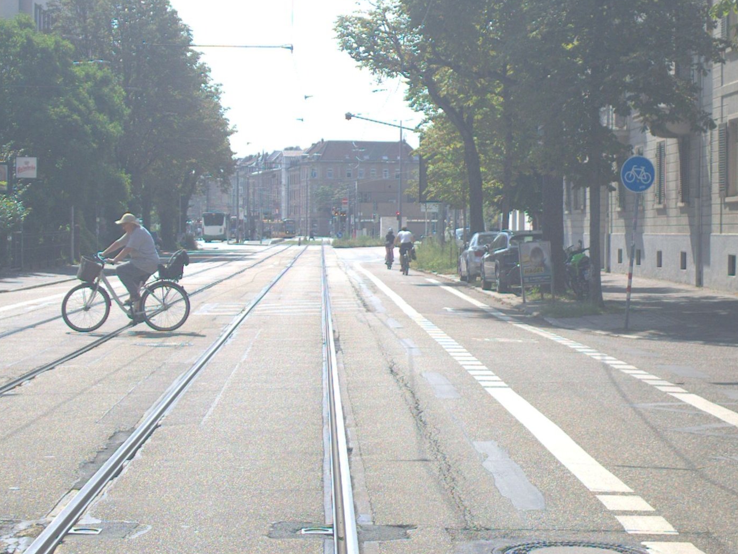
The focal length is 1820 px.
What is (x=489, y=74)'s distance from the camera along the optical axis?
131ft

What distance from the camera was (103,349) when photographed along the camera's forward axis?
22.7m

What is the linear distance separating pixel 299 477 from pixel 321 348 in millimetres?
11782

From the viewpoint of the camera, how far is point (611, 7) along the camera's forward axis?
111 ft

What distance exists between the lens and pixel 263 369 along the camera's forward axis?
19.2 meters

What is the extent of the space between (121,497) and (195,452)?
79.0 inches

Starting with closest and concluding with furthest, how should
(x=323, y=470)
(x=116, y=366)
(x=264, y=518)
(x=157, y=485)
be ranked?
(x=264, y=518) < (x=157, y=485) < (x=323, y=470) < (x=116, y=366)

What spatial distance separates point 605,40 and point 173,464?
22.4m

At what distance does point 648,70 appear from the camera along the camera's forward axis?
3170cm

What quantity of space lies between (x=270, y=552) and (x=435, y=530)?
113 centimetres

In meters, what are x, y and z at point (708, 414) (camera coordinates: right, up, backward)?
(2.90, -1.17, -15.59)

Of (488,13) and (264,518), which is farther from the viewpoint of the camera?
(488,13)

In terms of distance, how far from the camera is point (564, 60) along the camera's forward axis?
3295 cm

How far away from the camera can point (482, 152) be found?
188ft

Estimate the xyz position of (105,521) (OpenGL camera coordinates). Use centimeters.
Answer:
(-137, -126, -951)

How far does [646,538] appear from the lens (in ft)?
30.3

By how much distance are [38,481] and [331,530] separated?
7.92ft

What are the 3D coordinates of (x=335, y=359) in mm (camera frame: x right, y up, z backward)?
(-385, -946, -21083)

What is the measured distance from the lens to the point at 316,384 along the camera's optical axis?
17665 mm

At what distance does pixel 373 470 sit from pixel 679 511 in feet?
7.62

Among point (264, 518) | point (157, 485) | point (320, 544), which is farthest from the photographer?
point (157, 485)

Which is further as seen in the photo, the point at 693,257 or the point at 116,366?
the point at 693,257
